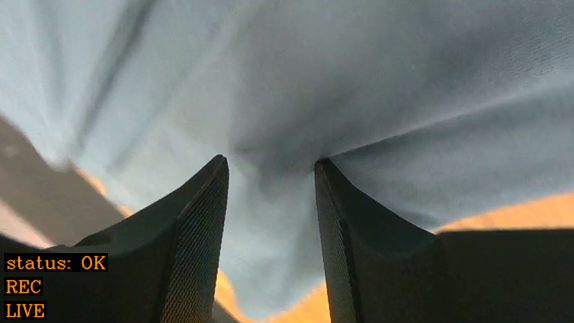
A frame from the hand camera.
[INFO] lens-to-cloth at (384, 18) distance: 11 cm
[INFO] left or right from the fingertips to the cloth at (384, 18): Right
